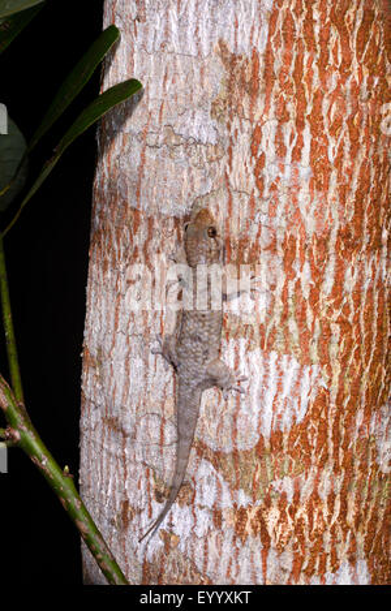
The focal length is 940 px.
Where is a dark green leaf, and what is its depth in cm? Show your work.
Pixel: (76, 81)
Edge pixels: (29, 150), (115, 26)
Size in the image = √((115 - 29)² + (150 - 26)²) = 151 px
Actual size ≈ 6.0 cm
Depth = focal length × actual size / size in the image = 940 × 6.0 / 151 = 37.4 cm
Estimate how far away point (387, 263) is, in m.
0.376
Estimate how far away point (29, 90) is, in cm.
50.7
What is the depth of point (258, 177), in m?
0.360
